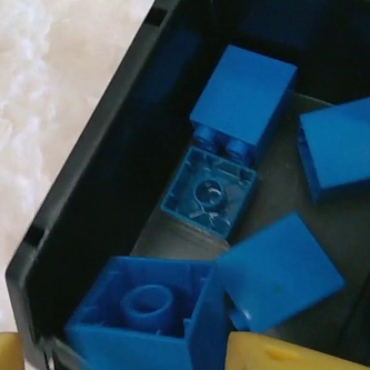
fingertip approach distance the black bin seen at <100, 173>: 7.9 centimetres
